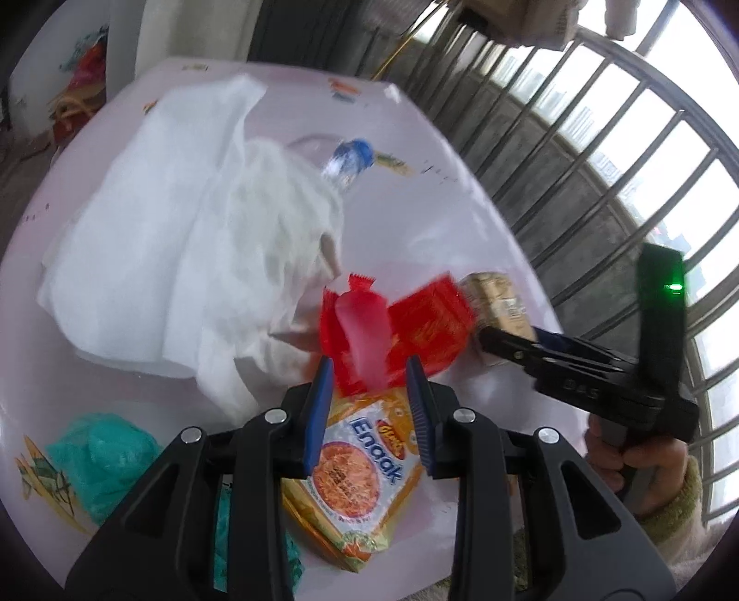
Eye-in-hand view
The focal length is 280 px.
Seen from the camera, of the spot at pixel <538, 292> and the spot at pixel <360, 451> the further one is the spot at pixel <538, 292>.
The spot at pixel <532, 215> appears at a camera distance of 83.2 cm.
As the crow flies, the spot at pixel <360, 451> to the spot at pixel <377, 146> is 33.4 cm.
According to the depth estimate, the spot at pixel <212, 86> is 9.4 cm from the camera.
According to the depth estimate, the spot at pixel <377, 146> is 32.6 cm from the camera.
